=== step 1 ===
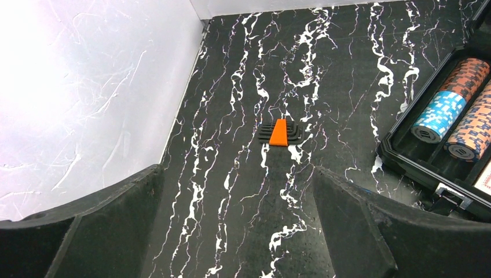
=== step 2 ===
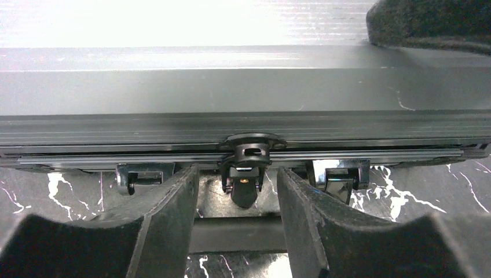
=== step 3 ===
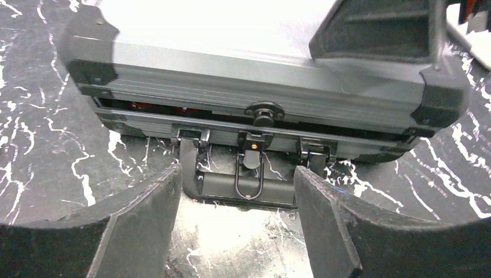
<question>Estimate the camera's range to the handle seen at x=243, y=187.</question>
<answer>0.236 m</answer>
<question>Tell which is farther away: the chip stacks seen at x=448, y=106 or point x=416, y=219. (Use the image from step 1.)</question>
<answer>the chip stacks seen at x=448, y=106</answer>
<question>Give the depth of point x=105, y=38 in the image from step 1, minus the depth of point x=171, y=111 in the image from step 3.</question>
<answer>0.173 m</answer>
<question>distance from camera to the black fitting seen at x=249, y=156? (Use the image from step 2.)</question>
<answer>0.115 m</answer>
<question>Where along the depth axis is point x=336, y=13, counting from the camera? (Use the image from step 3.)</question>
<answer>0.148 m</answer>
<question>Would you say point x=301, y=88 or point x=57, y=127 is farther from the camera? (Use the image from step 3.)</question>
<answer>point x=57, y=127</answer>
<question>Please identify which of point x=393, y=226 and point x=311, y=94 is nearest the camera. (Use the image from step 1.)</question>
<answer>point x=393, y=226</answer>
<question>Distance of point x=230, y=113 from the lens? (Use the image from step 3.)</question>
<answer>0.214 m</answer>
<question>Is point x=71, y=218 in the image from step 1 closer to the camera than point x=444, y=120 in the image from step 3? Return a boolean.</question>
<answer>true</answer>
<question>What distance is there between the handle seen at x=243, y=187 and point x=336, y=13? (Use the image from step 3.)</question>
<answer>0.158 m</answer>
